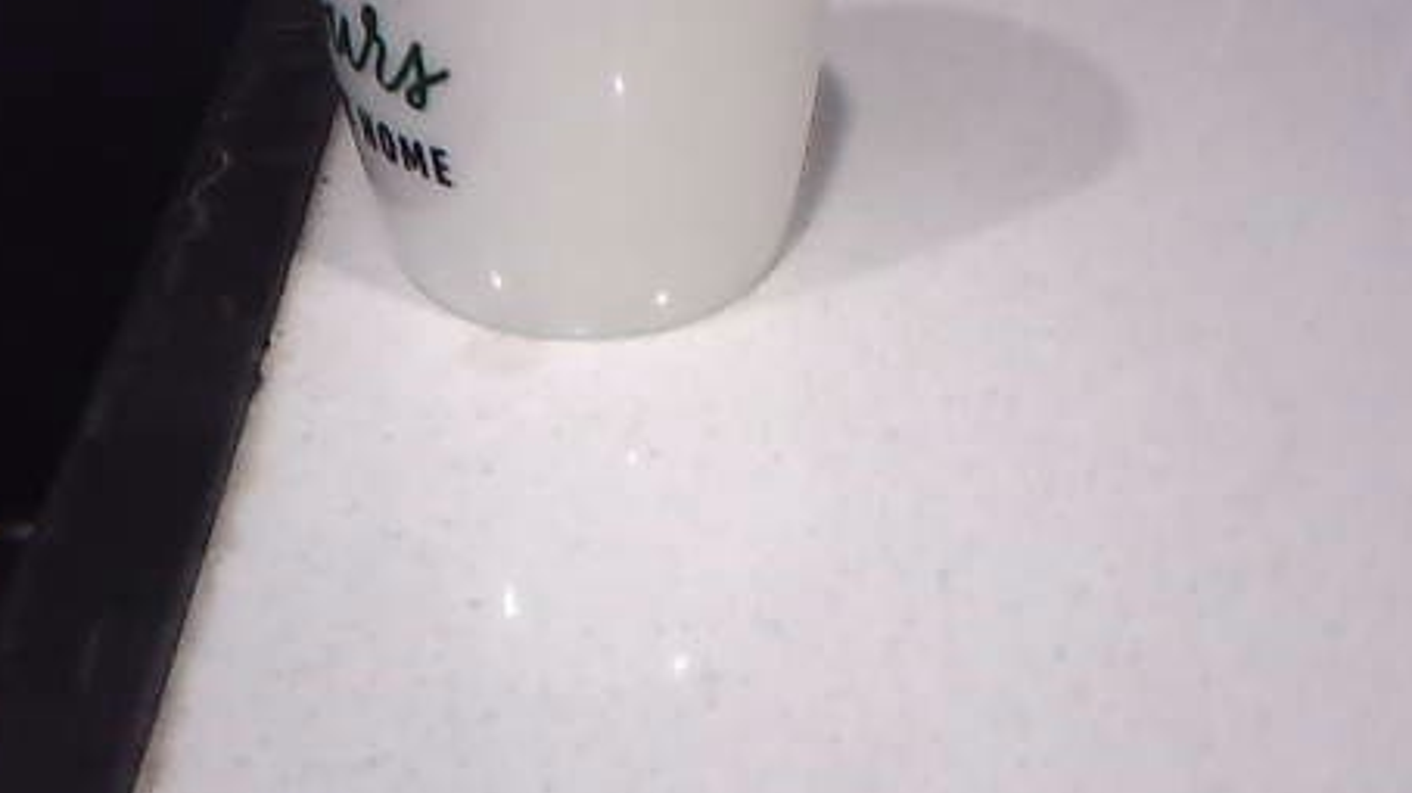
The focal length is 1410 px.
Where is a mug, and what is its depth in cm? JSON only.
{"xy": [592, 29], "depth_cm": 20.8}
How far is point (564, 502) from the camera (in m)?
0.22
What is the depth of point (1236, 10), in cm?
34.5
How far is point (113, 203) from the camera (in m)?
0.41
